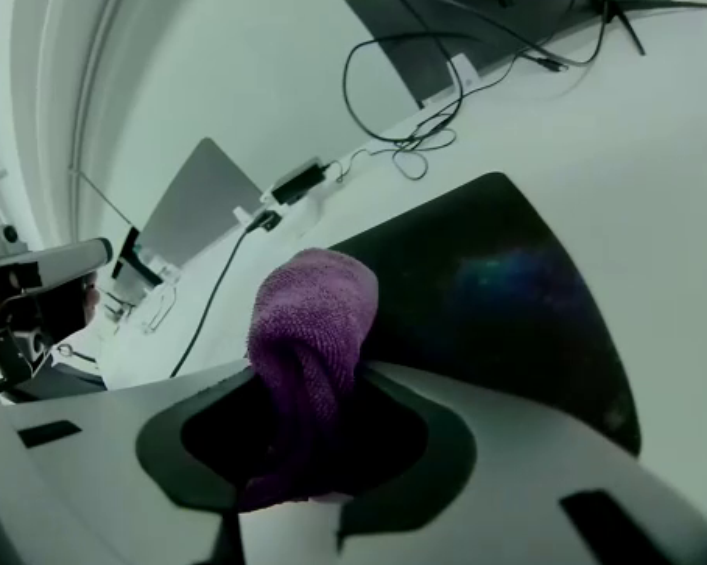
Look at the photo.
Pixel column 321, row 301 has a depth from the camera of 9.3 centimetres.
The cloth @ column 310, row 315 has a depth from the camera of 8.5 centimetres.
Pixel column 310, row 133 has a depth from the camera of 64.4 centimetres.
Pixel column 240, row 27 has a depth from the camera of 37.5 centimetres.
Pixel column 508, row 277 has a depth from the camera of 12.7 centimetres.
Pixel column 363, row 49 has a depth from the camera of 44.3 centimetres.
